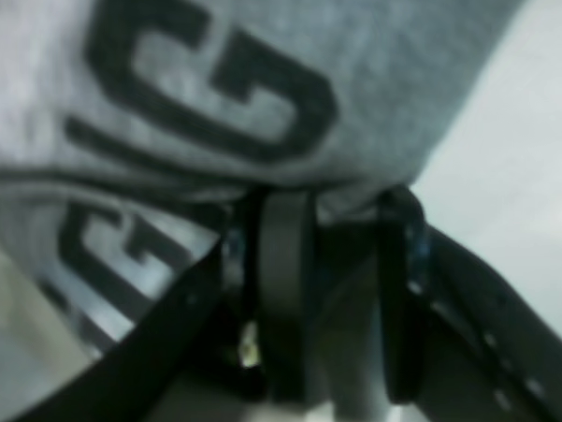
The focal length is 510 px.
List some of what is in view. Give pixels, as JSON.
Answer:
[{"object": "black lettering", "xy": [241, 65]}]

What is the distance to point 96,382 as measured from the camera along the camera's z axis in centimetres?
6.9

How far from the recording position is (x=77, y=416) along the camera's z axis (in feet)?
0.21

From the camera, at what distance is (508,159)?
11.9cm

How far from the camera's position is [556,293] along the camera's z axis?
0.375 feet

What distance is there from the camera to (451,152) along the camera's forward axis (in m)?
0.12

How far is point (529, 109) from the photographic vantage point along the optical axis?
0.12 m

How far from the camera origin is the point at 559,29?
0.368ft

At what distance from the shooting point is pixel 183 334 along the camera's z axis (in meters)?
0.08
